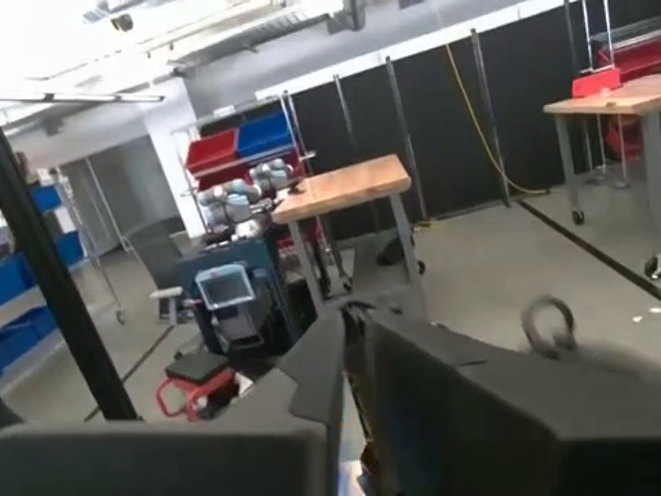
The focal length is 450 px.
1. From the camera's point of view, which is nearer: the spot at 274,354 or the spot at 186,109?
the spot at 274,354
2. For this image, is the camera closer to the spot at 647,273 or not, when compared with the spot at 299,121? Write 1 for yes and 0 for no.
1
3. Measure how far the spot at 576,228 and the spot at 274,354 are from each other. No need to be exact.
approximately 2.6 meters
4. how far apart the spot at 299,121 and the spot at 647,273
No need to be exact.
approximately 3.4 meters
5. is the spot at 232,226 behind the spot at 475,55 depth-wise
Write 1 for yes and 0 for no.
0
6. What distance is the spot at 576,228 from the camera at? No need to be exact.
approximately 3.7 meters
